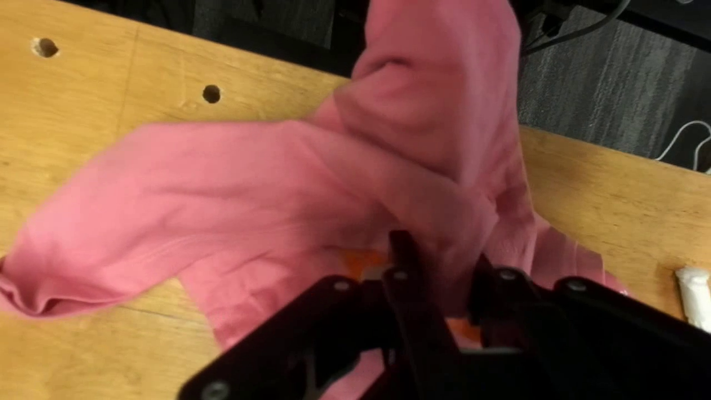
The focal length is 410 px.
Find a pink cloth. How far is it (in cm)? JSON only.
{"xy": [225, 204], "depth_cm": 19.0}
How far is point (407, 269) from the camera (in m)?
0.13
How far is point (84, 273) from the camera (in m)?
0.20
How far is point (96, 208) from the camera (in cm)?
18.9
